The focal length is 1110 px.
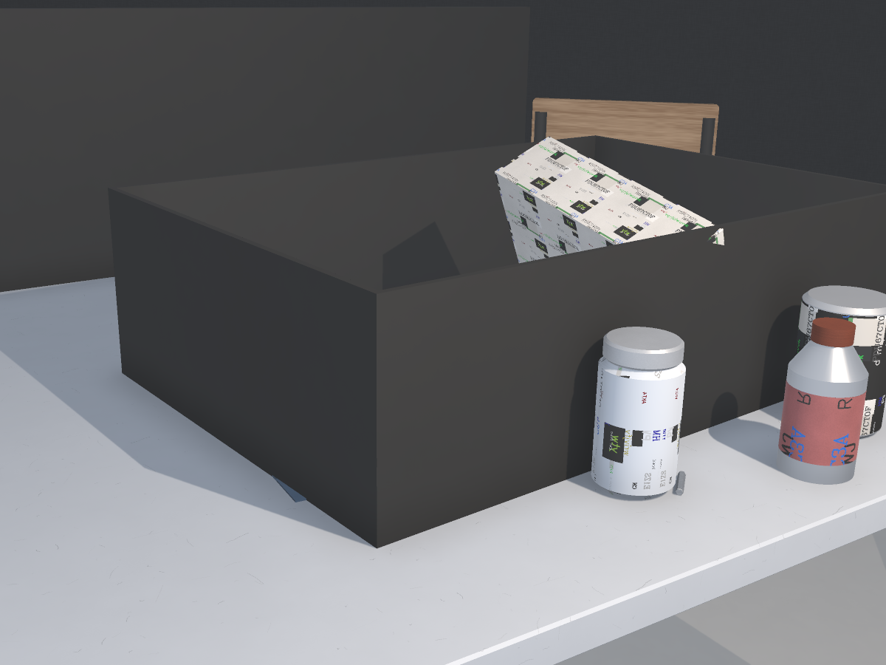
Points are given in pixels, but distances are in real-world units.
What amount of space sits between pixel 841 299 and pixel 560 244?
0.232 m

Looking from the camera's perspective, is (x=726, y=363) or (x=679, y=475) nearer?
(x=679, y=475)

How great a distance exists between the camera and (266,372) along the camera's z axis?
78.7 cm

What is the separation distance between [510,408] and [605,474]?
89mm

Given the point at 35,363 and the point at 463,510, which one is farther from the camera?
the point at 35,363

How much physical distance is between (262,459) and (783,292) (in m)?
0.450

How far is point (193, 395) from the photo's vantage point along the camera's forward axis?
35.17 inches

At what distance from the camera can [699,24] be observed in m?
3.377

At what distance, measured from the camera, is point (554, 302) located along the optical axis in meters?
0.757

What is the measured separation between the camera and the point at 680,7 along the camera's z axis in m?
3.371

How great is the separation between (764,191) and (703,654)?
3.535 ft

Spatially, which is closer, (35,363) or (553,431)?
(553,431)

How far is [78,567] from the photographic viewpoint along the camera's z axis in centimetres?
68.3

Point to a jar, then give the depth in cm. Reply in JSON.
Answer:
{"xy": [638, 412], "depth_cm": 75.8}

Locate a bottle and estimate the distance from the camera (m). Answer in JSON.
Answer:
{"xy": [823, 406], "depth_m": 0.795}

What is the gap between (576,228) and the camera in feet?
2.985

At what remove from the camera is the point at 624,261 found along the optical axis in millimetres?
791

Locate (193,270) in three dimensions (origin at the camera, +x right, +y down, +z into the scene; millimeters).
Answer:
(-191, -47, 850)

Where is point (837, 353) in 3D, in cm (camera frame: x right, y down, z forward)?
(28.3, 1.5, 79.4)
